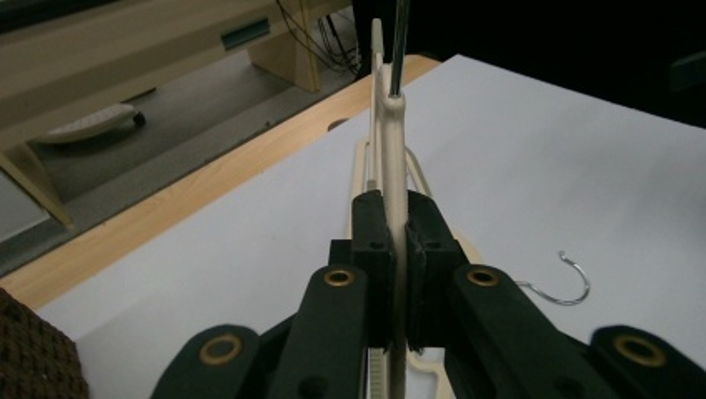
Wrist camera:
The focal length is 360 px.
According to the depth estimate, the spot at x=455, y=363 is 7.6 cm from the camera.
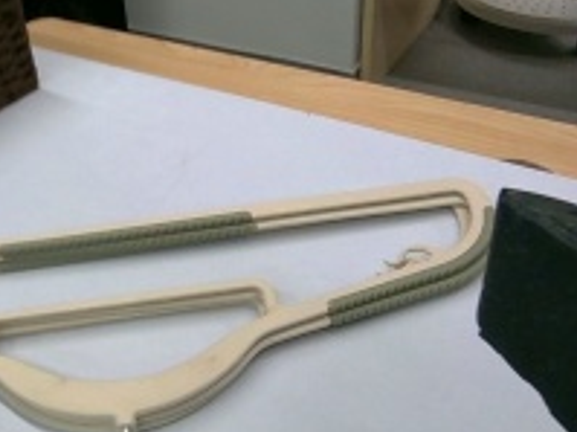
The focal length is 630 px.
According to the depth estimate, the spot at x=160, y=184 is 41.5 cm from the camera.
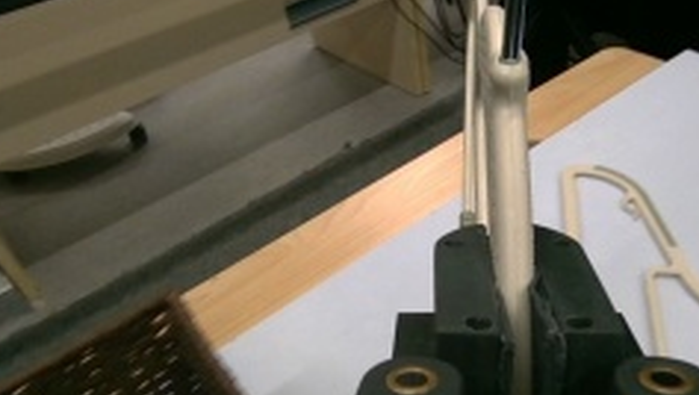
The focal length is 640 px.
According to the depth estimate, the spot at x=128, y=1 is 139.5 cm from the camera.
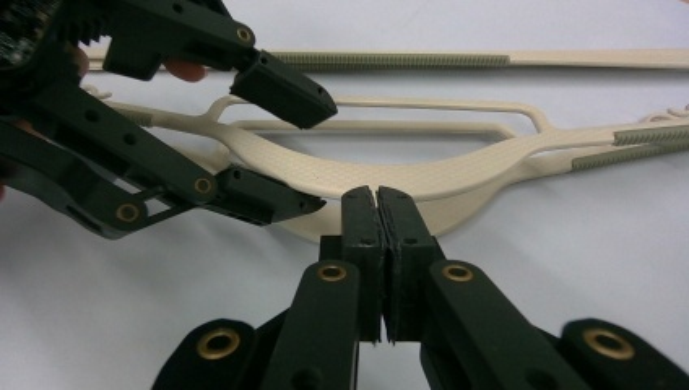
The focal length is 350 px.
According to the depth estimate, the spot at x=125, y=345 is 13.9 cm from the camera.
